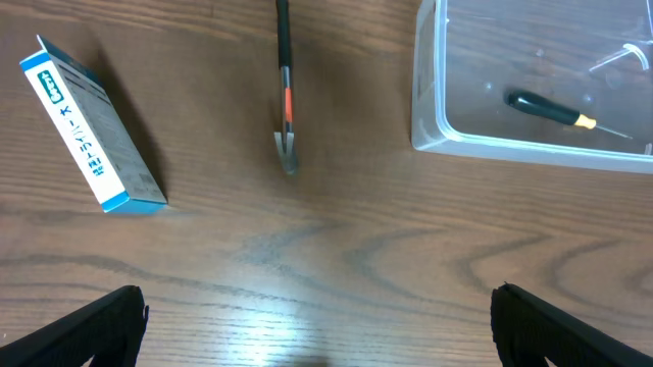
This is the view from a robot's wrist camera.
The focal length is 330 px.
gripper line to the box located at (66, 85), vertical (wrist cam): 0.03 m up
remaining stroke from the gripper tips to the yellow-and-black screwdriver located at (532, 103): 0.29 m
the box located at (66, 85) sideways distance from gripper: 0.20 m left
left or right from the gripper to the yellow-and-black screwdriver: Right
